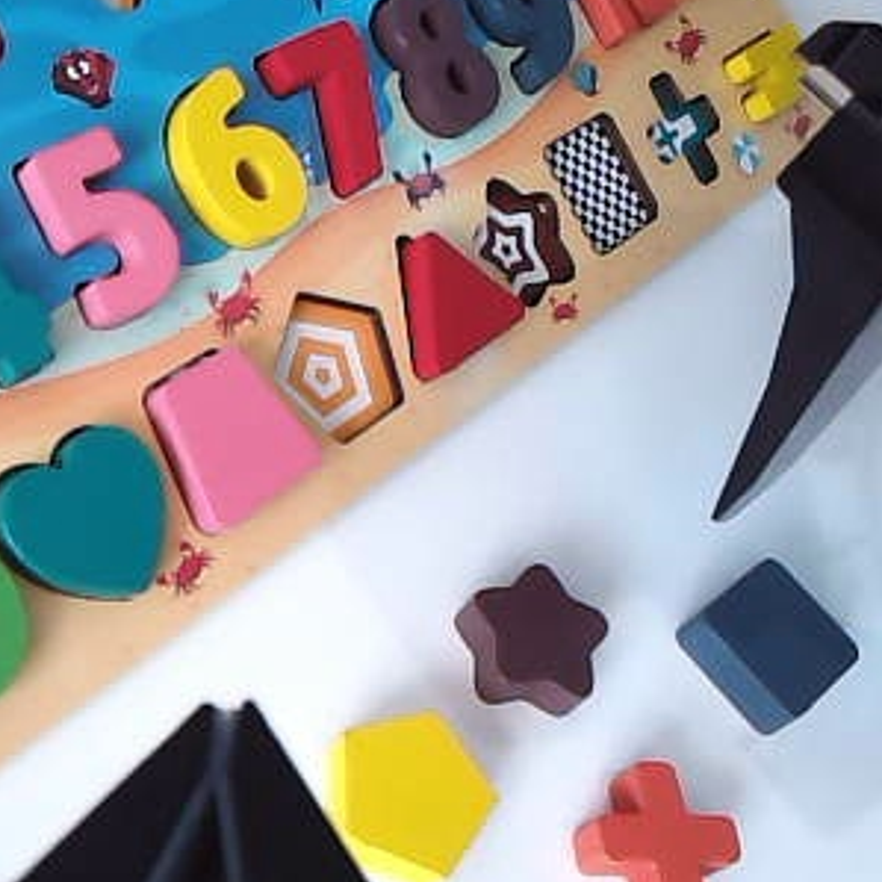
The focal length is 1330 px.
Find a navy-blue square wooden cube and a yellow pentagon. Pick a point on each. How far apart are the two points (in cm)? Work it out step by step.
Navy-blue square wooden cube: at (762, 638), depth: about 33.5 cm
Yellow pentagon: at (408, 797), depth: about 27.4 cm
Gap across the image: about 9.7 cm
Depth gap = 33.5 - 27.4 = 6.1 cm
Distance = sqrt(gap across the image^2 + depth gap^2) = sqrt(9.7^2 + 6.1^2) = 11.5 cm
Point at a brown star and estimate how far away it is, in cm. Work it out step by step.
Position in the image: (526, 635)
Opposite edges: (472, 598), (587, 694)
Apparent size = sqrt((587 - 472)^2 + (694 - 598)^2) = 150 px
Physical size: about 3.5 cm
Distance = focal length * physical size / apparent size = 1330 * 3.5 / 150 = 31.0 cm
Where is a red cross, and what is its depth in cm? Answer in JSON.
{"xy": [665, 845], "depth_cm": 30.0}
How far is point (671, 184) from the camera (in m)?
0.38
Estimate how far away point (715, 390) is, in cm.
38.5
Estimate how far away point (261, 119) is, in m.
0.31
